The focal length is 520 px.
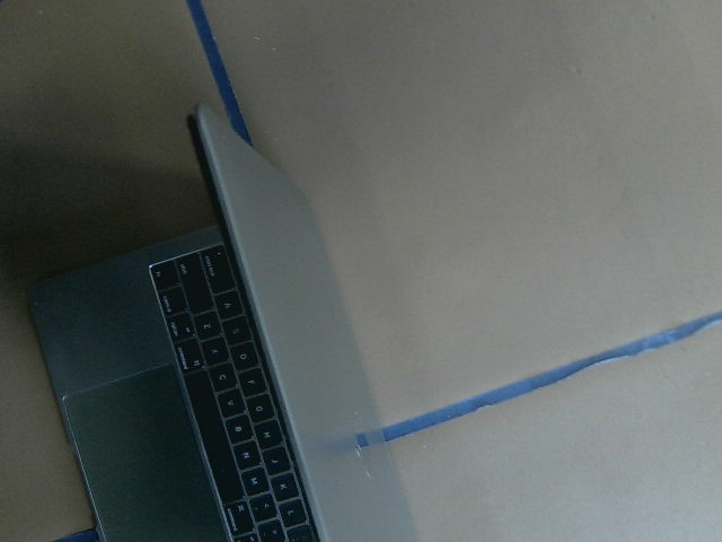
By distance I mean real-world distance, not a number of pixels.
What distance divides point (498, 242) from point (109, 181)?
0.285m

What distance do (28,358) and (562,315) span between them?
387mm

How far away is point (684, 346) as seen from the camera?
1.193 feet

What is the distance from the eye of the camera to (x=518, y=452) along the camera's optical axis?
1.208 ft

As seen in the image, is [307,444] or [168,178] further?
[168,178]

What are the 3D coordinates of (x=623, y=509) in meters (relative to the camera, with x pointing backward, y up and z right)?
(-0.364, -0.164, 0.182)

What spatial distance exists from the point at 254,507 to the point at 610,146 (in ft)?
1.150

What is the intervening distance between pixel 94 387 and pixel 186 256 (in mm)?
115

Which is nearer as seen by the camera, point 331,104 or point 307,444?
point 307,444

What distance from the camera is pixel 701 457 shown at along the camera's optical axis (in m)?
0.362

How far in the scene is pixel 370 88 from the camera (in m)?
0.377

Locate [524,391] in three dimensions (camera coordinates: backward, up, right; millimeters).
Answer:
(-368, -82, 114)

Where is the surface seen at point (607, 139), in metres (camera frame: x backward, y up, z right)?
(-0.369, 0.095, 0.173)

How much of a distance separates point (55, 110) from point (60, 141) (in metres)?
0.024

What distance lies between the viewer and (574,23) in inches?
14.60

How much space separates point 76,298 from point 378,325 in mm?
218

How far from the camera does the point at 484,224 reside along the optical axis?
372mm

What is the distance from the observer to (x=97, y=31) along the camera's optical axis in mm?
386

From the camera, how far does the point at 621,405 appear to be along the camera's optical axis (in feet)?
1.199

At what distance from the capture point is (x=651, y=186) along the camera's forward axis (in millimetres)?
367
